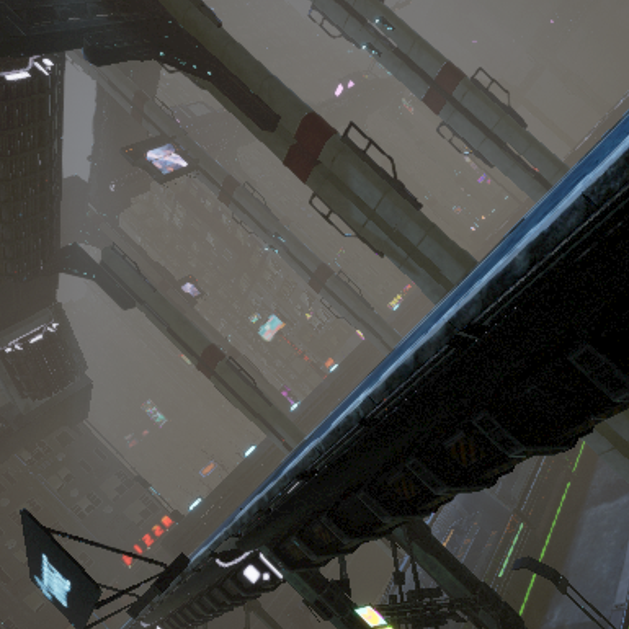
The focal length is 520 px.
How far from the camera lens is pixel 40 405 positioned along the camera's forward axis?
37.1 m

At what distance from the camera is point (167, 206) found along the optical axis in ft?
252

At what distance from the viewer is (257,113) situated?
1740 centimetres

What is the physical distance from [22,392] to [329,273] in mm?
21147

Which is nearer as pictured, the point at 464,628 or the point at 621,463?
the point at 621,463

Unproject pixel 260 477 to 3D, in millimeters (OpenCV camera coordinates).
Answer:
(-3972, 12638, 41020)

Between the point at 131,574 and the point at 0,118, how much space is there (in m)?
36.7

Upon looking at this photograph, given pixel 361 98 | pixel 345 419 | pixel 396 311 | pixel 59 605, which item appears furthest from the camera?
pixel 361 98

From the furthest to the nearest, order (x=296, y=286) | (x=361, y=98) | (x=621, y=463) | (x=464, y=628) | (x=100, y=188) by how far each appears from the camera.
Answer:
1. (x=361, y=98)
2. (x=296, y=286)
3. (x=100, y=188)
4. (x=464, y=628)
5. (x=621, y=463)

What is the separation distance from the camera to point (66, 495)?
143 ft

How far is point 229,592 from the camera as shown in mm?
13394

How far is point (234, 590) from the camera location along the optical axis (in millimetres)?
13082

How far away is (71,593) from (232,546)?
3.64 m

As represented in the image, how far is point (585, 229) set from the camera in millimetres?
3460

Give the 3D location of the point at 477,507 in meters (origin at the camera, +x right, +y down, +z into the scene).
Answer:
(8.47, 9.85, 26.12)

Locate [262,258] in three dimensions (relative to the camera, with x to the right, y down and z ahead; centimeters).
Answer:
(-653, -738, 6974)

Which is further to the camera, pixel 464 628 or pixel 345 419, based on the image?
pixel 464 628

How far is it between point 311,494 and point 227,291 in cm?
7123

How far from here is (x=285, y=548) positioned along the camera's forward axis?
9.87 metres

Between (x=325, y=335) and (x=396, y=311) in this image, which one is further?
(x=325, y=335)

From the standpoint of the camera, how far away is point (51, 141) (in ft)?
74.3

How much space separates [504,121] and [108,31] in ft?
53.9

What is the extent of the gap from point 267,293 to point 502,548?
52.6 metres
